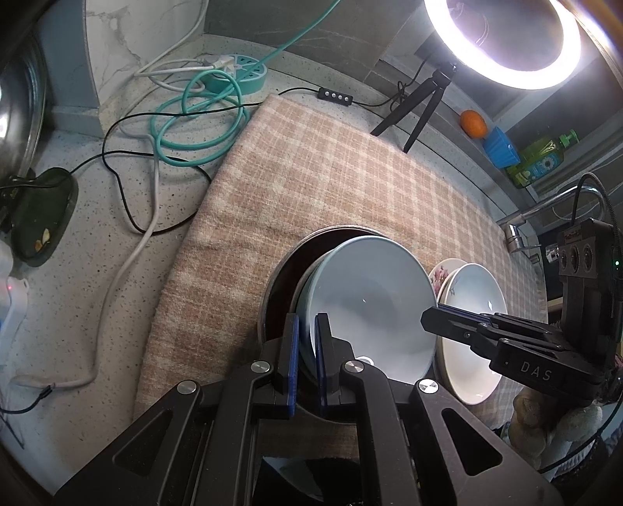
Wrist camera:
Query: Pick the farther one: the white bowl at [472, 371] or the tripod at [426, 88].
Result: The tripod
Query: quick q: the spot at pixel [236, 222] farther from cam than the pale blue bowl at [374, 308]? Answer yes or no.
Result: Yes
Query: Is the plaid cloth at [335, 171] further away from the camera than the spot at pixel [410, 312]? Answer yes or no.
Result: Yes
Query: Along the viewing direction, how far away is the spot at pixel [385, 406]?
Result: 5.8 cm
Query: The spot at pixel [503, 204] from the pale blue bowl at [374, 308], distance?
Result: 69.7 cm
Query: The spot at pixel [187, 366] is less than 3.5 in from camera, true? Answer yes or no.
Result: No
